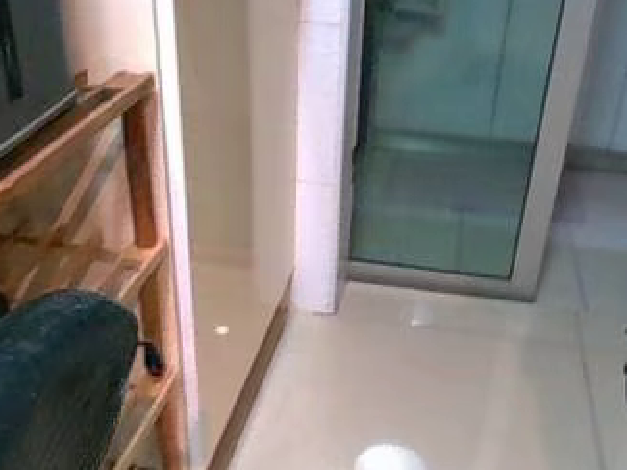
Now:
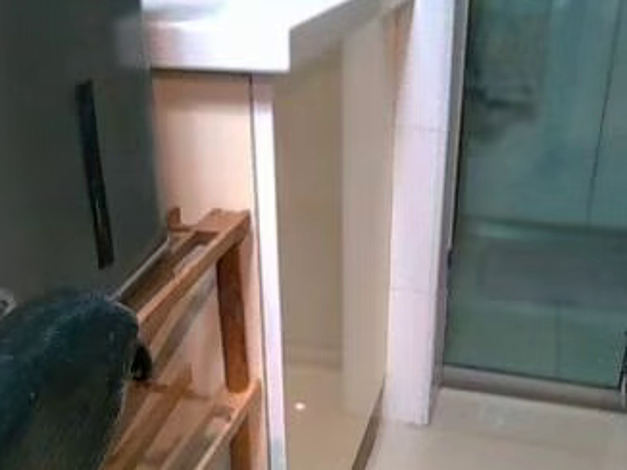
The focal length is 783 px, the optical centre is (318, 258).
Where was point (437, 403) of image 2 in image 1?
[343, 295]
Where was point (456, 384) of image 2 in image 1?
[362, 277]
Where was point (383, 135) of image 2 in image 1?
[288, 27]
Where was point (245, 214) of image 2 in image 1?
[148, 75]
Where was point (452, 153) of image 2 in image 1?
[357, 51]
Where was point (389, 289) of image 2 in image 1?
[297, 183]
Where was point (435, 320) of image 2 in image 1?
[341, 213]
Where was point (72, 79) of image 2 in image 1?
out of view
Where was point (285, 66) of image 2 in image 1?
out of view
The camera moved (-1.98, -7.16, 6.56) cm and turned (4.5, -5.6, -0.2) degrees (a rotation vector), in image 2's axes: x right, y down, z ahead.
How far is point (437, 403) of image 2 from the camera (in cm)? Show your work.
In image 1: (343, 295)
Lens distortion: small
With the camera's turn undone = (343, 295) rotated by (-4.5, 5.6, 0.2) degrees = (420, 358)
Parallax in y = 358 − 403 = -45 px
Pixels from centre = 358 − 258 = 100 px
Depth = (focal length × move down − pixels from centre × move ahead) / parallax = (783 × (-7.16) − 100 × 6.56) / (-45) = (-5606.28 − 656) / (-45) = -6262.28 / (-45) = 139.2 cm
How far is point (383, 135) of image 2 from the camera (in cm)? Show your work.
In image 1: (288, 27)
Lens distortion: small
With the camera's turn undone = (288, 27) rotated by (-4.5, 5.6, 0.2) degrees = (365, 92)
Parallax in y = 92 − 135 = -43 px
Pixels from centre = 92 − 258 = -166 px
Depth = (focal length × move down − pixels from centre × move ahead) / parallax = (783 × (-7.16) − (-166) × 6.56) / (-43) = (-5606.28 − (-1088.96)) / (-43) = -4517.32 / (-43) = 105.1 cm
